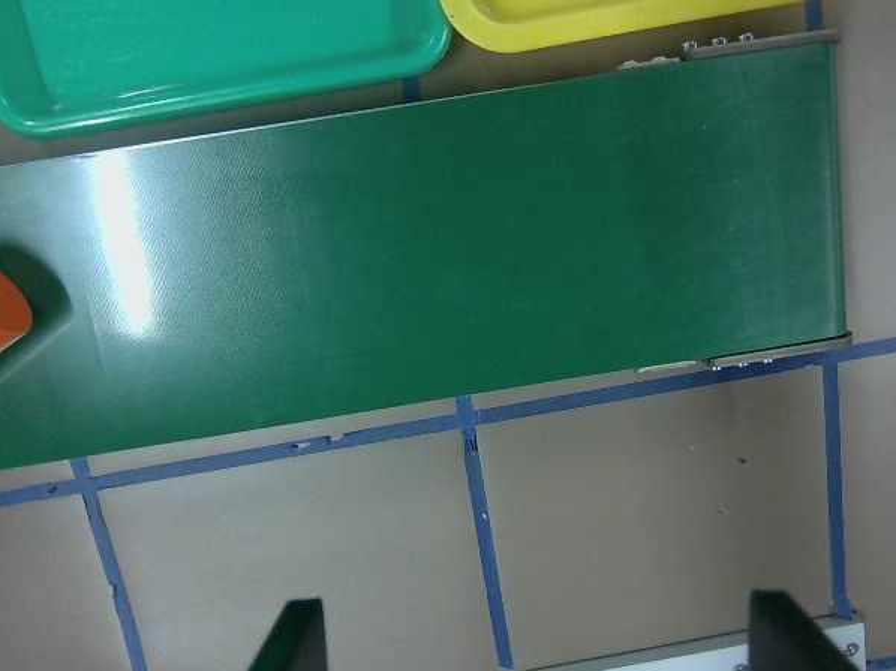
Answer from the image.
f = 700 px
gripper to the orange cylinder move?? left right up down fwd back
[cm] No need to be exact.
left by 24 / up by 6 / forward by 18
